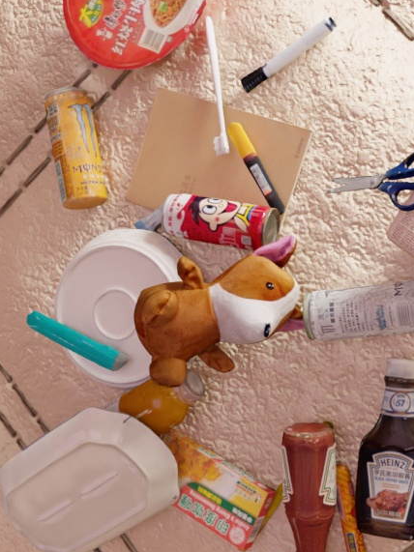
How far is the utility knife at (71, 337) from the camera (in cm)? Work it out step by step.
Edges: (27, 317), (124, 364)
Real size across the line of sight ≈ 13.2 cm
Size in pixels = √((124 - 27)² + (364 - 317)²) = 108 px
Focal length ≈ 890 px
Depth = focal length × real size / size in pixels = 890 × 13.2 / 108 = 108.8 cm
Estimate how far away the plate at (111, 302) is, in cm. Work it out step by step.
Edges: (138, 228), (91, 378)
Real size across the line of sight ≈ 19.2 cm
Size in pixels = √((138 - 91)² + (378 - 228)²) = 157 px
Depth = focal length × real size / size in pixels = 890 × 19.2 / 157 = 108.8 cm
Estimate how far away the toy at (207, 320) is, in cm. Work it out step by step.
Edges: (135, 329), (300, 297)
Real size across the line of sight ≈ 18.7 cm
Size in pixels = √((300 - 135)² + (329 - 297)²) = 168 px
Depth = focal length × real size / size in pixels = 890 × 18.7 / 168 = 99.1 cm
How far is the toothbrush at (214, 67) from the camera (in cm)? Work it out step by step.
Edges: (212, 18), (222, 155)
Real size across the line of sight ≈ 16.5 cm
Size in pixels = √((222 - 212)² + (155 - 18)²) = 137 px
Depth = focal length × real size / size in pixels = 890 × 16.5 / 137 = 107.2 cm
